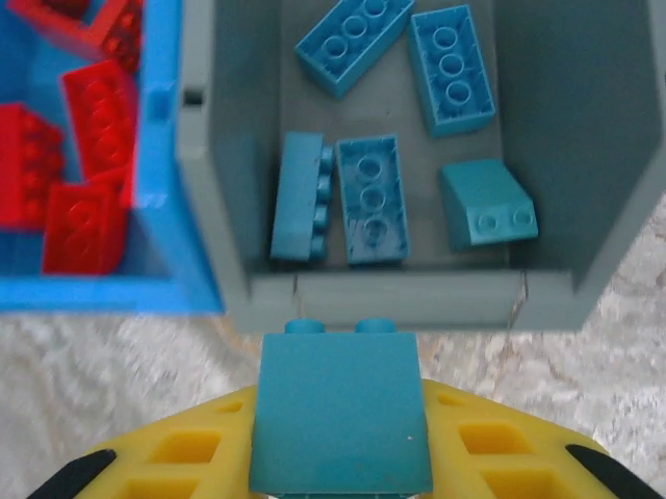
**quick q: pixel (173, 400) farther from cam than pixel (92, 281)? Return a boolean.**
True

**If I'm looking through this camera, how far away is the grey bin located at (541, 156), in centimetres?**
18.7 cm

**How far back from the lens is pixel (476, 179), in centimetres?**
20.8 cm

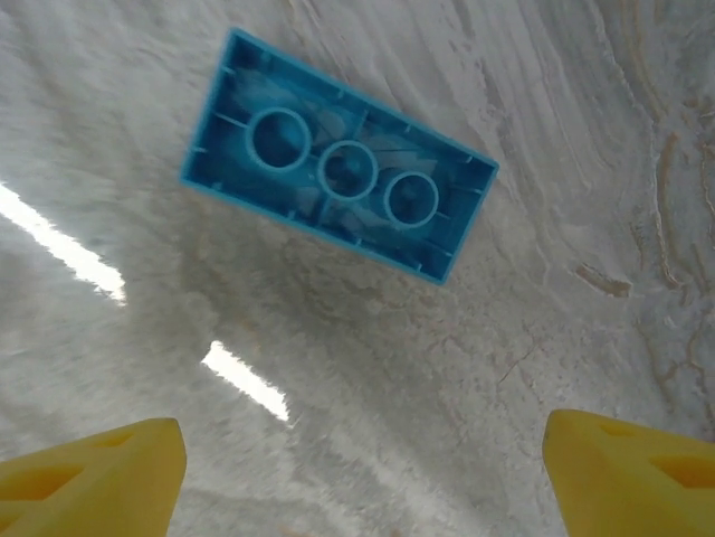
**quick q: the long blue brick located at (341, 168) farther from cam than pixel (280, 295)? Return a boolean.**
False

**If I'm looking through this camera, how far away is pixel (394, 135), in centimetres?**
10.4 cm

**How far back from the lens is pixel (375, 246), in centimetres?**
10.8 cm

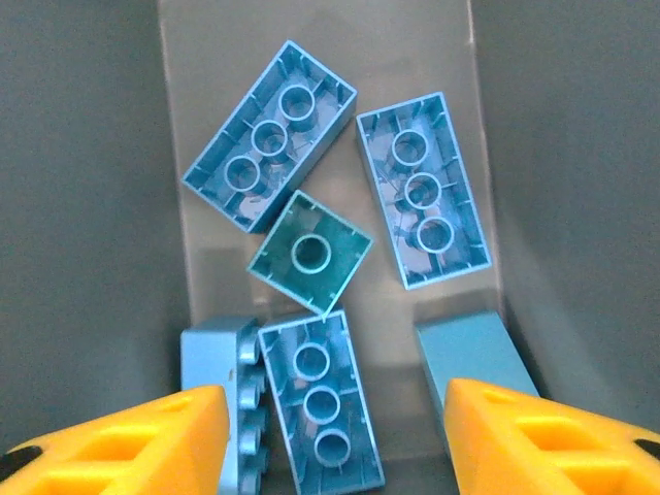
**quick q: pixel (451, 90) farther from cam than pixel (158, 292)? Return a boolean.**
True

**If I'm looking through this camera, how far away is the grey bin located at (103, 155), in centimetres?**
11.7 cm

**How far back from the lens is pixel (53, 460), in centimetres?**
6.1 cm

